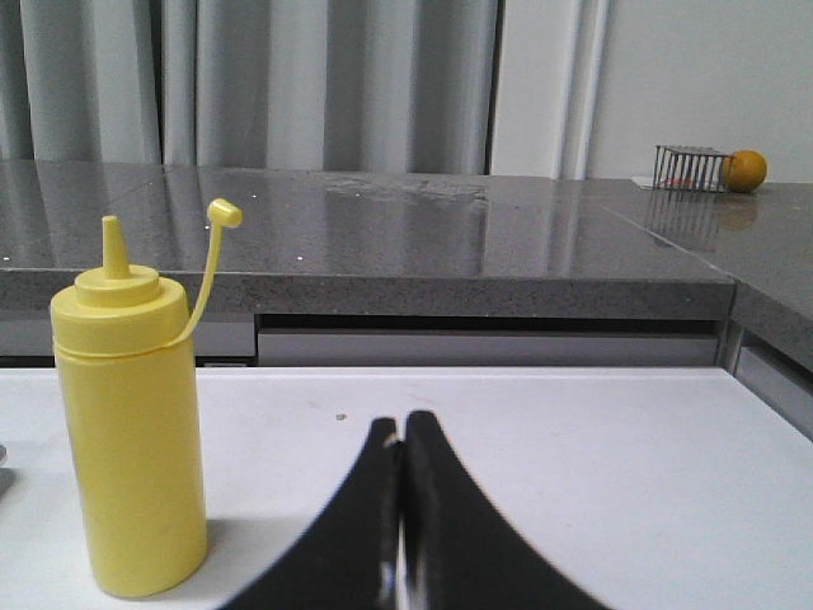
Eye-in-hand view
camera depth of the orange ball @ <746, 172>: 1.041 metres.
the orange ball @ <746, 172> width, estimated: 0.071 metres.
